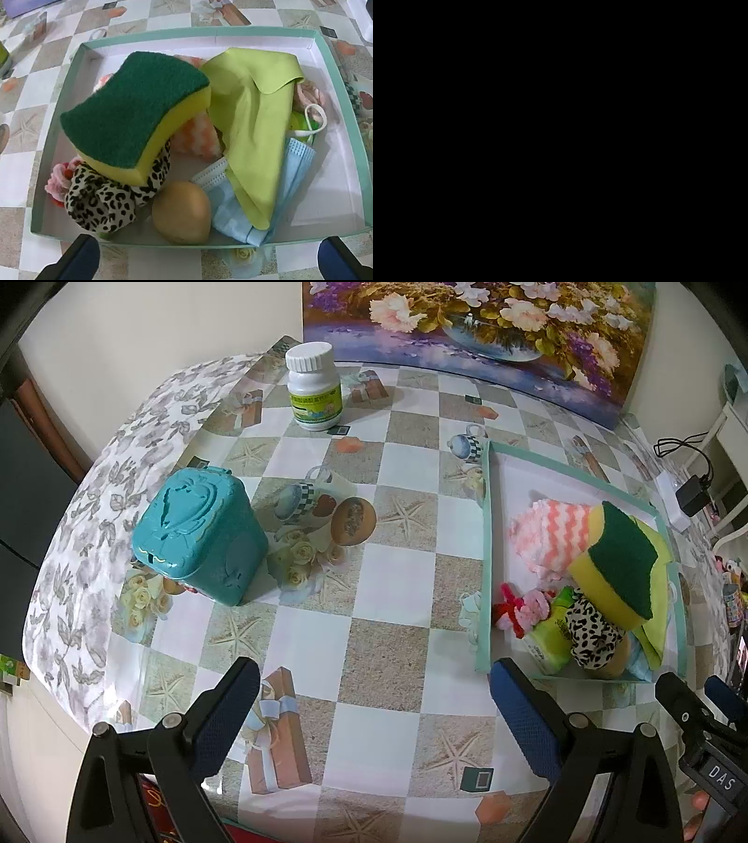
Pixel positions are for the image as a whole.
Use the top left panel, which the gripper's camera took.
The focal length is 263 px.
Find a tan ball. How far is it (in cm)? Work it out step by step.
Position in the image: (183, 213)
Opposite edges: (180, 244), (183, 180)
Size in pixels = √((183 − 180)² + (244 − 180)²) = 64 px
Physical size ≈ 4.7 cm
Distance = focal length × physical size / size in pixels = 263 × 4.7 / 64 = 19.3 cm
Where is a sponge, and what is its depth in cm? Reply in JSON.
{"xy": [138, 114], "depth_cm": 16.1}
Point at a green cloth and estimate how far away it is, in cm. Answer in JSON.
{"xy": [256, 131], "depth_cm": 19.9}
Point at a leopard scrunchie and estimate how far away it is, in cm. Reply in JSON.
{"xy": [112, 195], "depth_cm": 15.9}
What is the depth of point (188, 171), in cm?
22.8
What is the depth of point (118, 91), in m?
0.17
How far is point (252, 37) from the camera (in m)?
0.28
